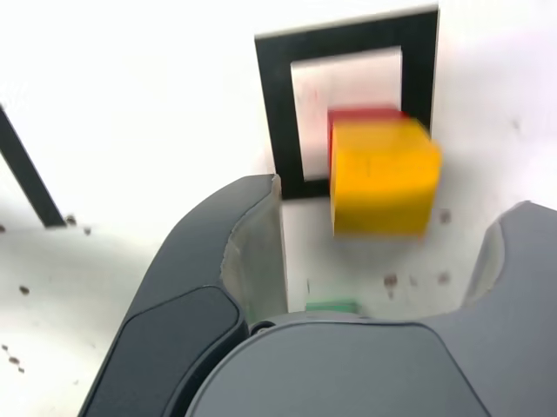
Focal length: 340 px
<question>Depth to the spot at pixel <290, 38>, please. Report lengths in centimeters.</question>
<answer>18.4 centimeters</answer>
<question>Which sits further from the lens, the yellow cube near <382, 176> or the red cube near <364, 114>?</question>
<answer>The red cube</answer>
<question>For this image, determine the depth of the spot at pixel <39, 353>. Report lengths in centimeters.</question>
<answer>35.0 centimeters</answer>
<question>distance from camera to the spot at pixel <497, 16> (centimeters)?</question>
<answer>17.1 centimeters</answer>
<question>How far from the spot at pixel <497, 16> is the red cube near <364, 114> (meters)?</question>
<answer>0.080 meters</answer>
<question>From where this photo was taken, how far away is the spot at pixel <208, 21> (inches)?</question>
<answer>7.2 inches</answer>
